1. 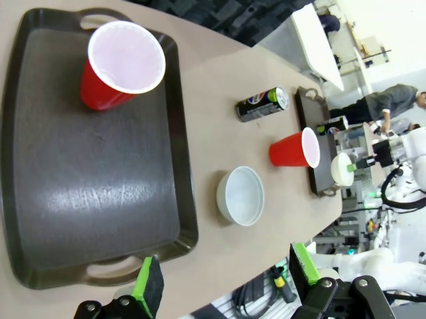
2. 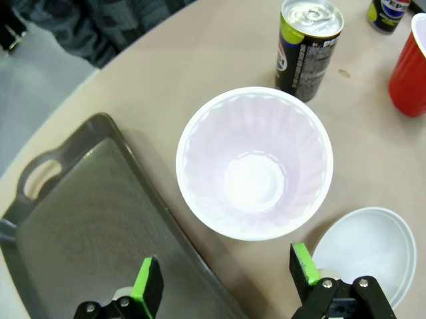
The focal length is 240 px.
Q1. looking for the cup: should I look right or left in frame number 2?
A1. Right

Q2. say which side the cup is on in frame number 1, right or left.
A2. Left

